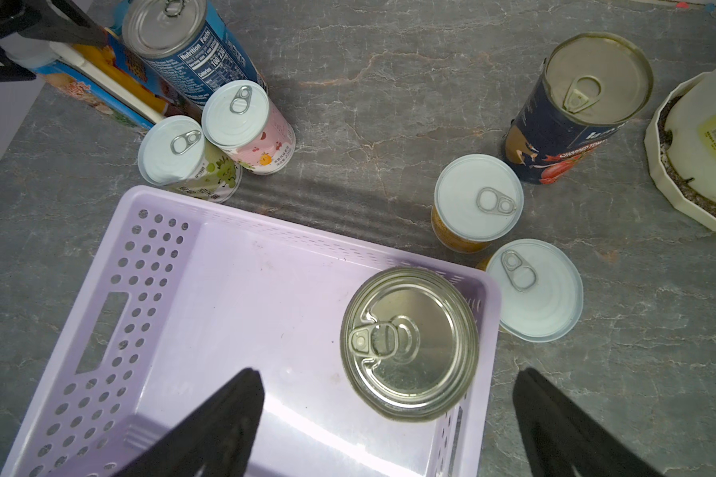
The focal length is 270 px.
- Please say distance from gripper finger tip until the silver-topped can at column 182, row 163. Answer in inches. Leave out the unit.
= 11.5
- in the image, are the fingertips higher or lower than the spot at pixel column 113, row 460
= higher
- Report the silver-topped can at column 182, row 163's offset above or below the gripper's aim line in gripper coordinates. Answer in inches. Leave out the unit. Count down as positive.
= -1.0
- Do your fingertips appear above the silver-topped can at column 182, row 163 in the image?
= no
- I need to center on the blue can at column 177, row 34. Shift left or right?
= left
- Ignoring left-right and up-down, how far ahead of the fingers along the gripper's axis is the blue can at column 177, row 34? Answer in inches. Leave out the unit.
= 9.0
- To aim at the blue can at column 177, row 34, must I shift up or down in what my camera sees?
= up
